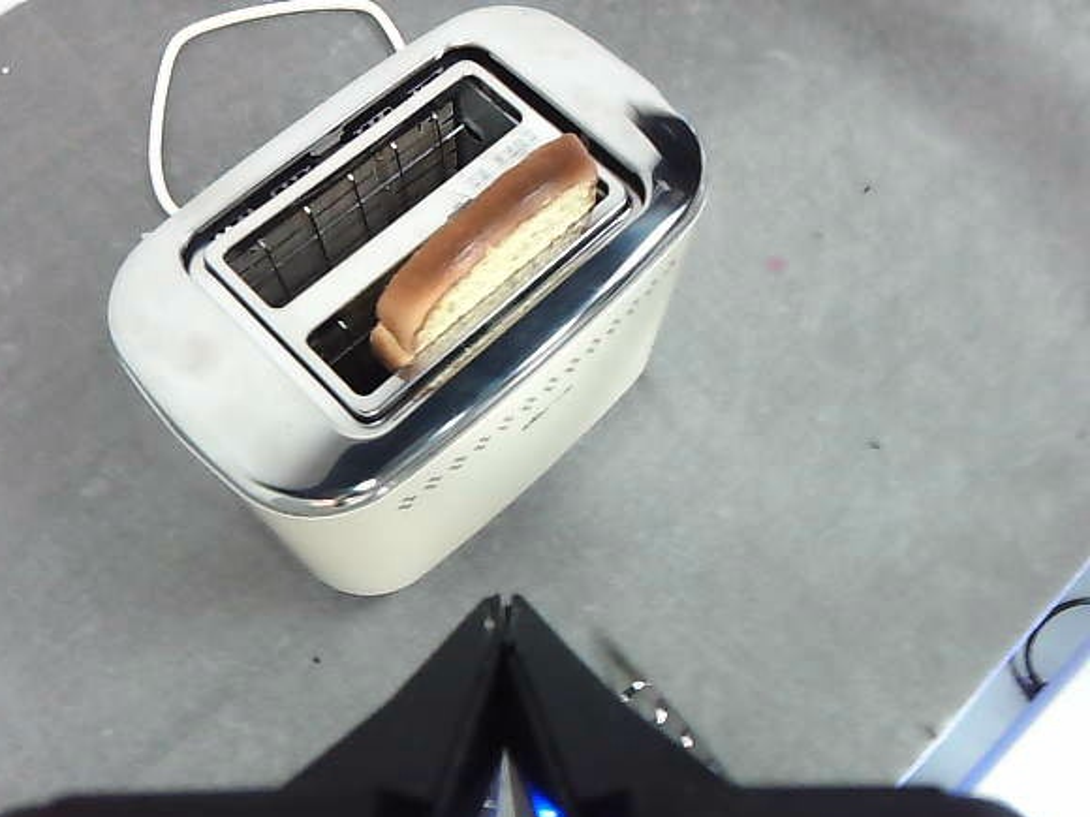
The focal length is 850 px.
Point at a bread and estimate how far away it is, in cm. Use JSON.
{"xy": [540, 198], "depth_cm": 32.0}
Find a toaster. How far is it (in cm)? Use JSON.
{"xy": [373, 468], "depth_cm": 31.6}
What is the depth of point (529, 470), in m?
0.465
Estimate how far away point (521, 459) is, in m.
0.434
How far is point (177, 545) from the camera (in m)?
0.490
